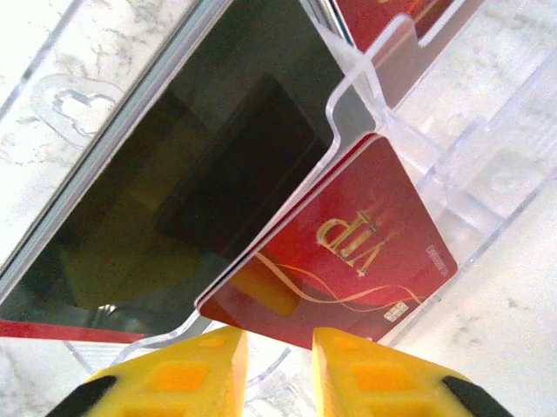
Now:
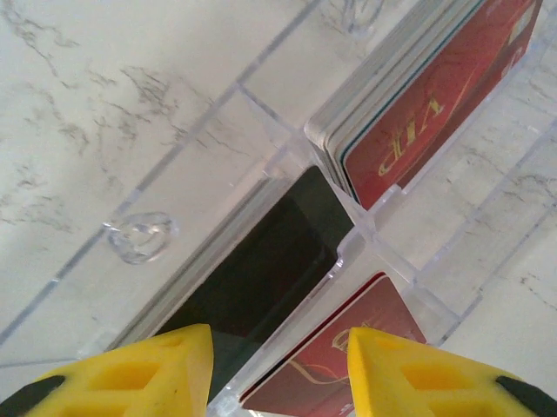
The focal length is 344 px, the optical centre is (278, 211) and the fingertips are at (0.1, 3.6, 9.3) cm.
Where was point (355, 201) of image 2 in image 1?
[347, 43]
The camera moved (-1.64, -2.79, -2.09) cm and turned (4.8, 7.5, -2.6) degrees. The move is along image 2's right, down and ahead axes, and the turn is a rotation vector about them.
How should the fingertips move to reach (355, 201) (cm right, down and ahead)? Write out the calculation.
In image 1: (347, 43)
Lens distortion: small
Corrected for the turn = (347, 43) rotated by (-4.8, -7.5, 2.6) degrees = (306, 82)
Disparity in y = 82 − 201 = -119 px
Pixels from centre = 82 − 211 = -129 px
Depth = (focal length × move down − pixels from centre × move ahead) ÷ disparity = (344 × (-2.79) − (-129) × (-2.09)) ÷ (-119) = (-959.76 − 269.61) ÷ (-119) = -1229.37 ÷ (-119) = 10.3 cm
Right of the camera = (x − centre x) × depth ÷ focal length = (355 − 278) × 10.3 ÷ 344 = 2.3 cm
Down from the camera = (y − centre y) × depth ÷ focal length = (201 − 211) × 10.3 ÷ 344 = -0.3 cm
From the fingertips = (right, down, depth) − fingertips = (2.3, -0.3, 10.3) − (0.1, 3.6, 9.3) = (2.2, -3.9, 1.0) cm
If I closed now, would that point be between the fingertips? no
